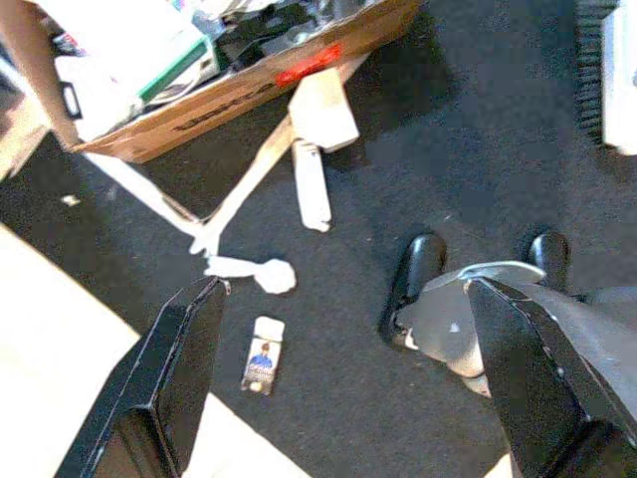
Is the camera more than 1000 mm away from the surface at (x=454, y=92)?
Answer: no
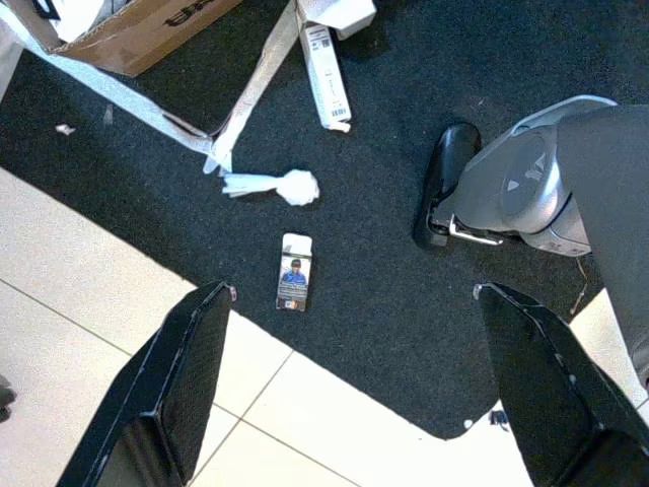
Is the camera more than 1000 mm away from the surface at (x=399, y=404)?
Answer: no
